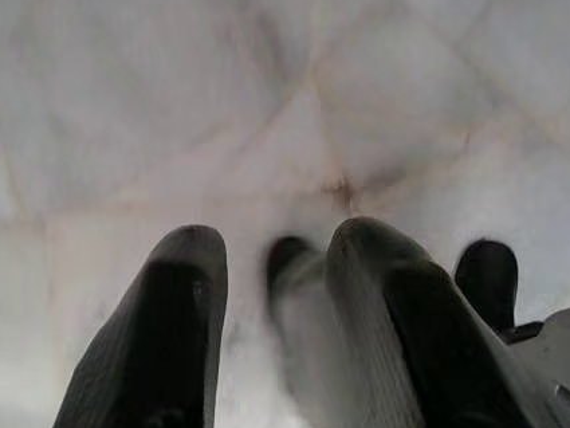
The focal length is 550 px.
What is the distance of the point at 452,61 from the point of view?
2.223ft

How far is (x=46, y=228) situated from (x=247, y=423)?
0.34 meters

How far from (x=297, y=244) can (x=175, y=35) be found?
0.967 feet

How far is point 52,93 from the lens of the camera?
0.64 meters

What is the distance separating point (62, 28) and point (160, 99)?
0.487 feet

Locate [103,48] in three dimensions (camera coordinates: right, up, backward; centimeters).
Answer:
(-22.0, 20.1, -64.5)

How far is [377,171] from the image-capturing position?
26.43 inches

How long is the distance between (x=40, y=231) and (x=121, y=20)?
0.27 meters

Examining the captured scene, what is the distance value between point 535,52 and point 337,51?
0.24 metres

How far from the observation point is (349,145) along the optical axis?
669 mm

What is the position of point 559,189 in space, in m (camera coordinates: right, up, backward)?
(0.331, 0.030, -0.689)

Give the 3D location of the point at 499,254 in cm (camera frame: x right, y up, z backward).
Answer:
(20.3, -3.8, -53.8)

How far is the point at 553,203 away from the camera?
688 millimetres

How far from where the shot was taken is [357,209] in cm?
67.0

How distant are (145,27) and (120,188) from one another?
19.9 centimetres

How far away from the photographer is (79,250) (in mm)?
643

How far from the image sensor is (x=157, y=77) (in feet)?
2.13

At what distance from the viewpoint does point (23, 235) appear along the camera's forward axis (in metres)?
0.64
